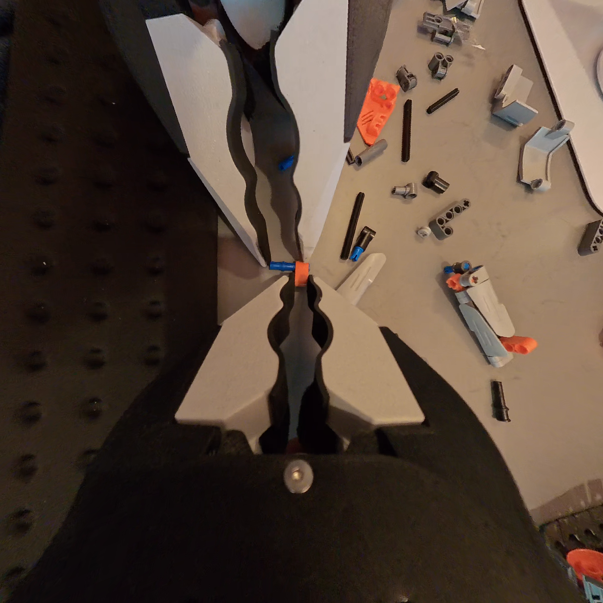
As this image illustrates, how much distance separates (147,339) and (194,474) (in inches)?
3.50

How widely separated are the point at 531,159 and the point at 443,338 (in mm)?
159

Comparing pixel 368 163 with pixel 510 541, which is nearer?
pixel 510 541

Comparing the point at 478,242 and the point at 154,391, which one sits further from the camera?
the point at 478,242

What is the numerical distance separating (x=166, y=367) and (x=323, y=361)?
8.2cm

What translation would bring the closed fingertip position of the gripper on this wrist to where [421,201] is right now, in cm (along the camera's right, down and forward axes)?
(8.4, -5.6, 2.5)

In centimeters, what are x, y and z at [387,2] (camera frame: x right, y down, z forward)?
(2.7, -9.3, 7.9)

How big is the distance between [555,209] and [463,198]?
0.257 feet

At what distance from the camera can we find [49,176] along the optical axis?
0.12 metres

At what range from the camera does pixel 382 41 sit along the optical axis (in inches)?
3.30

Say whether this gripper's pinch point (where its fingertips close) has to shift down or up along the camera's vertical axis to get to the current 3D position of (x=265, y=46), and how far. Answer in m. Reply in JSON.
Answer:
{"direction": "up", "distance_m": 0.142}

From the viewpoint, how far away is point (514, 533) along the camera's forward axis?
1.80 inches

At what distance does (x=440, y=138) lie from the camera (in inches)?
7.33

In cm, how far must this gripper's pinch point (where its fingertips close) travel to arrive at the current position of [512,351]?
13.8

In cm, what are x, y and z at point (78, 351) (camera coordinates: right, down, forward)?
(-10.1, 2.2, 11.4)

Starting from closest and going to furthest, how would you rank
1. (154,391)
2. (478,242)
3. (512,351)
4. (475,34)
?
(154,391) < (512,351) < (478,242) < (475,34)

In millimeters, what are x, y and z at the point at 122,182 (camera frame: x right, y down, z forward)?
(-89, -59, 127)

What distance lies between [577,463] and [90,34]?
388 mm

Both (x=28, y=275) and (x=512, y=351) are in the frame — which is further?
(x=512, y=351)

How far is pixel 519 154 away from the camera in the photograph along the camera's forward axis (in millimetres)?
195

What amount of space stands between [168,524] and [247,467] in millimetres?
15

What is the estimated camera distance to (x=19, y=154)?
12.1cm

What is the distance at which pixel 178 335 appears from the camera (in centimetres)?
12.3

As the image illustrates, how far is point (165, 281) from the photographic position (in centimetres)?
12.5

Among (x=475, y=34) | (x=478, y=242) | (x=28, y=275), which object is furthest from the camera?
(x=475, y=34)

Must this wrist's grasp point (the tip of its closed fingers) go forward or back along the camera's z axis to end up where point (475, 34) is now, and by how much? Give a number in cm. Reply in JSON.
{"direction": "forward", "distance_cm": 5.1}

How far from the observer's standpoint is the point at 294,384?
14.8 centimetres
